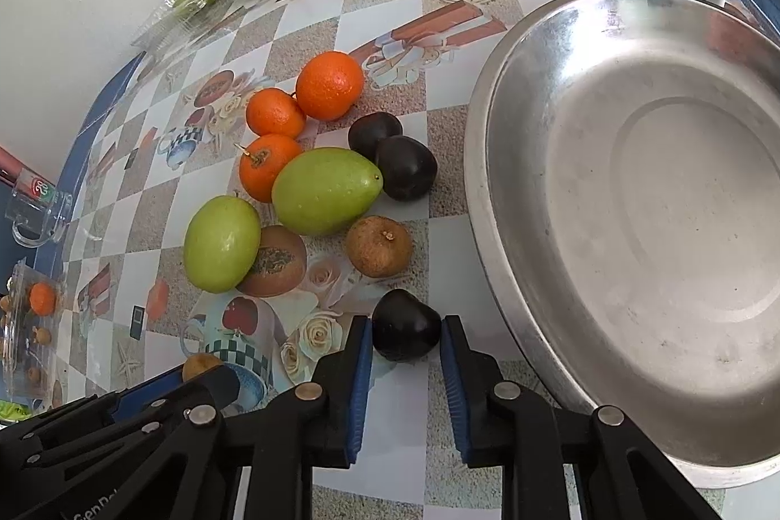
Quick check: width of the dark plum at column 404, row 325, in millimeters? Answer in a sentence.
The span of the dark plum at column 404, row 325 from edge to edge is 26 millimeters.
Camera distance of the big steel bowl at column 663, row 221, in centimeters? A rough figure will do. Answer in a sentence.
The big steel bowl at column 663, row 221 is at a depth of 11 centimeters.
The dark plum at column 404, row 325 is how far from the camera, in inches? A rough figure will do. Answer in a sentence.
The distance between the lens and the dark plum at column 404, row 325 is 5 inches.
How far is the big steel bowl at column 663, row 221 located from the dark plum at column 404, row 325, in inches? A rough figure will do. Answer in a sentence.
The Euclidean distance from the big steel bowl at column 663, row 221 to the dark plum at column 404, row 325 measures 5 inches.
